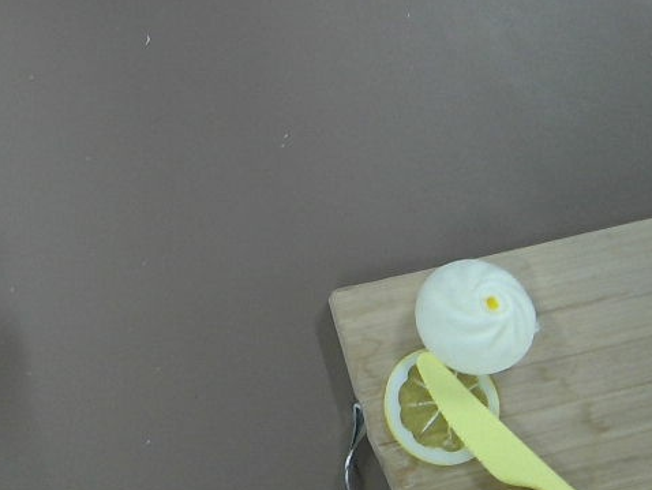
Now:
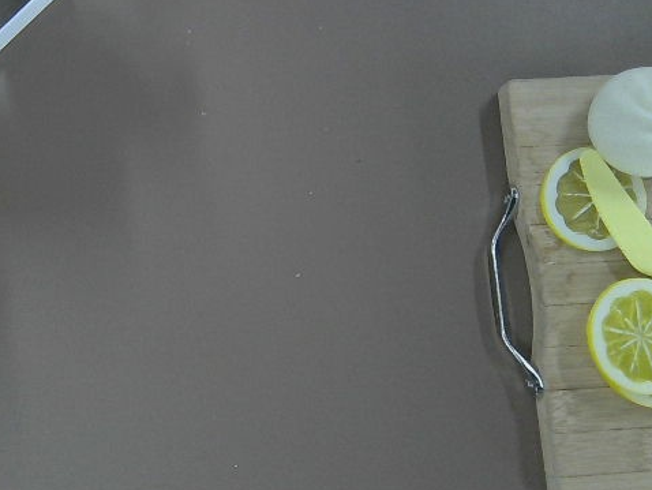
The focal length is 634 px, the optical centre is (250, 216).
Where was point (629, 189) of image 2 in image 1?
[475, 388]
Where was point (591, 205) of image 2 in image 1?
[438, 413]
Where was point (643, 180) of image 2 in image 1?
[489, 376]
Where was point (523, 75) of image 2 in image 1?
[348, 281]
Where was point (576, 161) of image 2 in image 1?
[413, 367]
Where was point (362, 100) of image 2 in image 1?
[193, 331]
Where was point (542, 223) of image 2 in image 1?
[391, 441]
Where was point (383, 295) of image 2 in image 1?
out of view
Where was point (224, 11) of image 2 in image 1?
[47, 263]
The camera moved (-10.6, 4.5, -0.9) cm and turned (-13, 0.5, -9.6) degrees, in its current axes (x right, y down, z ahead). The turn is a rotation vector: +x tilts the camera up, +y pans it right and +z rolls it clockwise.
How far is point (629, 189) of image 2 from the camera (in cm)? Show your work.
Same point in image 1: (475, 388)
Lens distortion: small
Corrected for the turn = (475, 388) rotated by (13, -0.5, 9.6) degrees = (441, 273)
Parallax in x = 441 − 629 = -188 px
Pixels from centre = 441 − 250 = 191 px
Depth = (focal length × move right − pixels from centre × move ahead) / parallax = (634 × (-10.6) − 191 × (-0.9)) / (-188) = (-6720.4 − (-171.9)) / (-188) = -6548.5 / (-188) = 34.8 cm
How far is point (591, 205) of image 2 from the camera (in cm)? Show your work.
Same point in image 1: (438, 413)
Lens distortion: small
Corrected for the turn = (438, 413) rotated by (13, -0.5, 9.6) degrees = (401, 290)
Parallax in x = 401 − 591 = -190 px
Pixels from centre = 401 − 250 = 151 px
Depth = (focal length × move right − pixels from centre × move ahead) / parallax = (634 × (-10.6) − 151 × (-0.9)) / (-190) = (-6720.4 − (-135.9)) / (-190) = -6584.5 / (-190) = 34.7 cm
